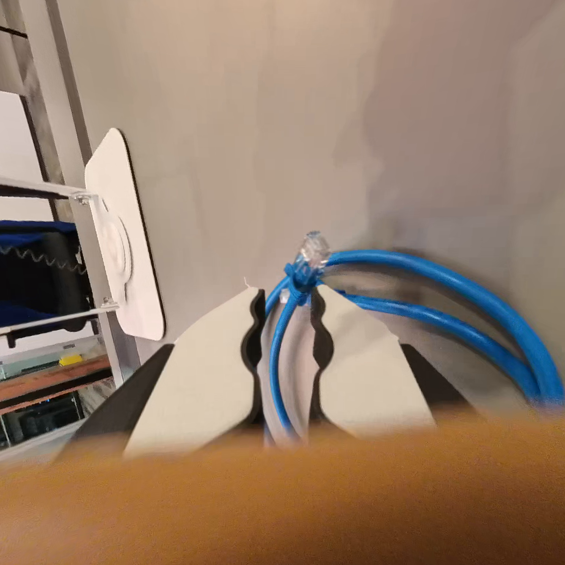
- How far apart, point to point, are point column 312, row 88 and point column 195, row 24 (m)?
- 0.114 m.
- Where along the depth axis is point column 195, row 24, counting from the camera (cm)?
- 21.3 cm.
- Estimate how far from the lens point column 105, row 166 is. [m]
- 0.369 m.
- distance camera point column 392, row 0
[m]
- 0.124 m.
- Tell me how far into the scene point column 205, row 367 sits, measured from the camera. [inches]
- 3.3 in.
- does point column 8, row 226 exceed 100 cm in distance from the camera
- Yes.
